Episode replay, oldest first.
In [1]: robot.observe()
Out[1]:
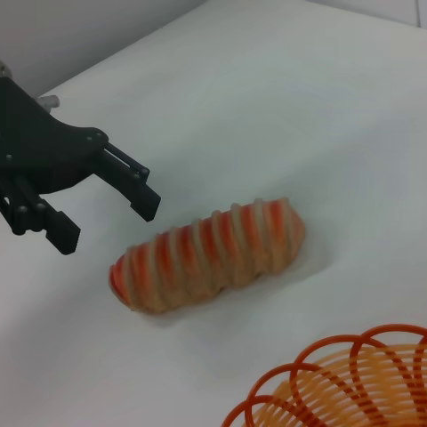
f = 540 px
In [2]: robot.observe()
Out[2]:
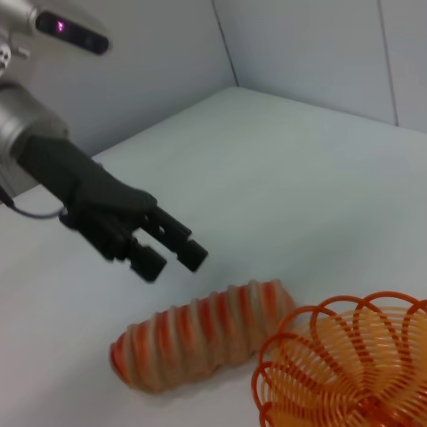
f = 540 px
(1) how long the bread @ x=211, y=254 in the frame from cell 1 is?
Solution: 14.3 cm.
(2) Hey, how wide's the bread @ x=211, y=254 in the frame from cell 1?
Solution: 5.3 cm.
